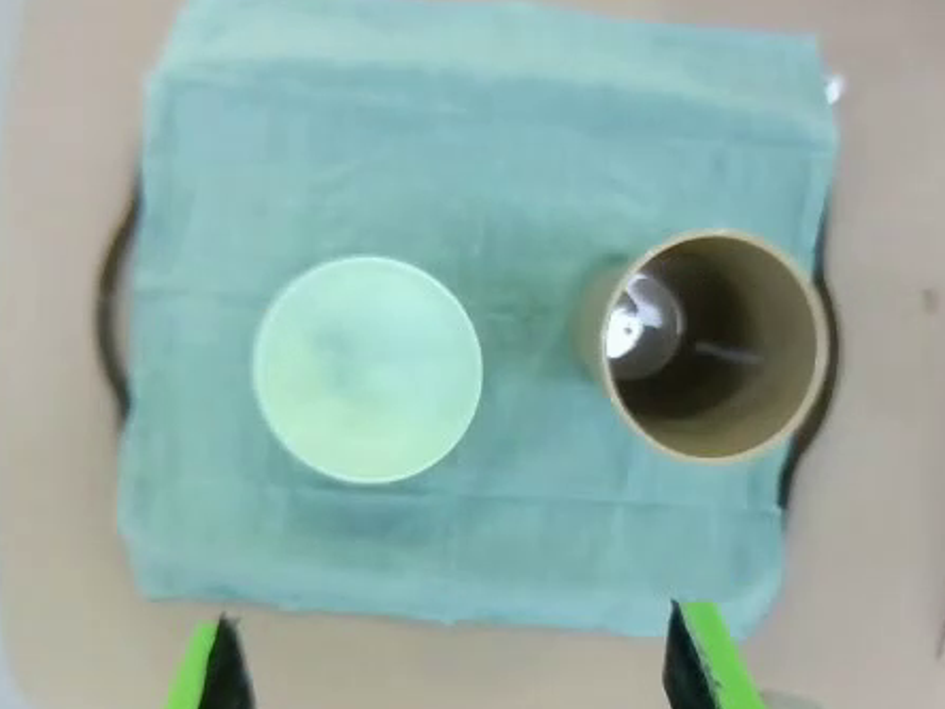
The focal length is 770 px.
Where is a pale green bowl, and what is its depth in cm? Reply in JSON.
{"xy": [367, 369], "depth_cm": 39.7}
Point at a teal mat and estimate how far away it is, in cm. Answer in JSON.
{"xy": [484, 122], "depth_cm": 40.3}
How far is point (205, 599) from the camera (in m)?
0.453
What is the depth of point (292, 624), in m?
0.459
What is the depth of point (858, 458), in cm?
46.2
